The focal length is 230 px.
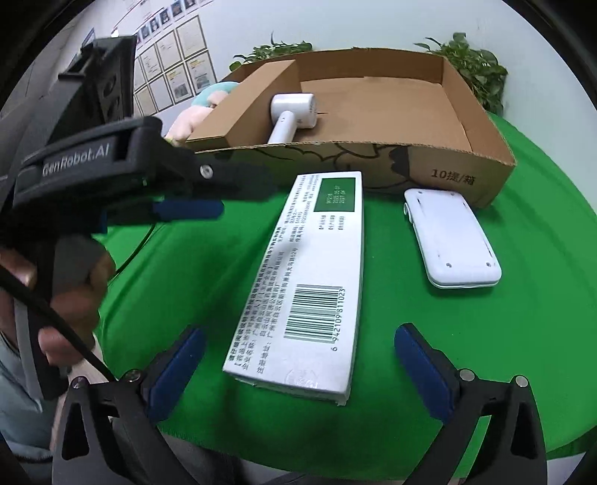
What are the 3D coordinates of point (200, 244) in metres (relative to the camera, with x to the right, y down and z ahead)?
(-0.096, -0.011, 0.208)

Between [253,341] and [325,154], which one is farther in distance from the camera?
[325,154]

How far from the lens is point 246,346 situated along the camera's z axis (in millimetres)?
106

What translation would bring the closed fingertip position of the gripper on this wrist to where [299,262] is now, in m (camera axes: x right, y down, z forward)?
(-0.001, -0.032, 0.002)

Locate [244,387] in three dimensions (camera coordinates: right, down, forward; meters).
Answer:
(-0.033, 0.079, 0.118)

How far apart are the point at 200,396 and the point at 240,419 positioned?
3.2cm

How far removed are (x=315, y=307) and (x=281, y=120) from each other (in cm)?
23.3

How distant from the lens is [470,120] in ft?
0.761

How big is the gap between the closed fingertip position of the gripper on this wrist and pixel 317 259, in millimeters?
36

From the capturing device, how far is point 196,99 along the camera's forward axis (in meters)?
0.246

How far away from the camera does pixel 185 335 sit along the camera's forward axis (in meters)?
0.090

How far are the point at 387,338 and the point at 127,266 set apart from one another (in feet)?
0.880

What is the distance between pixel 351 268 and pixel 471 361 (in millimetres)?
99

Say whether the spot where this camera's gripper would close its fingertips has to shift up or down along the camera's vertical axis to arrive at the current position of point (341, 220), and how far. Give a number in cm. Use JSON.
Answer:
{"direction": "up", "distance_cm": 6.0}

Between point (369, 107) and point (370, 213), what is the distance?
0.217 meters

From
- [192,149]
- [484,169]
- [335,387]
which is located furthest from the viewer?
[192,149]

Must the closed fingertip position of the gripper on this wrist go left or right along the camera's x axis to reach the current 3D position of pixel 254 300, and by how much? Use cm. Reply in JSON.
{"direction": "left", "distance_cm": 2.5}

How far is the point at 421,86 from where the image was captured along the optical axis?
0.294 metres

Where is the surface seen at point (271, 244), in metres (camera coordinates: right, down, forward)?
(-0.017, -0.007, 0.146)

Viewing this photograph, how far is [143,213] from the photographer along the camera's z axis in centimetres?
12.5

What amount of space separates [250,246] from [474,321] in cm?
18.6

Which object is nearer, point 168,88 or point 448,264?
point 448,264

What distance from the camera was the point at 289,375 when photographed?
9.3 centimetres

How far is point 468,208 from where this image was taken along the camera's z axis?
0.483ft

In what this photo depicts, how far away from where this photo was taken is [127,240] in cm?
24.6

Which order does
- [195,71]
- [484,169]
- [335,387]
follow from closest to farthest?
[335,387] < [484,169] < [195,71]

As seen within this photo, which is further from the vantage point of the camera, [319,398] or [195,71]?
[195,71]
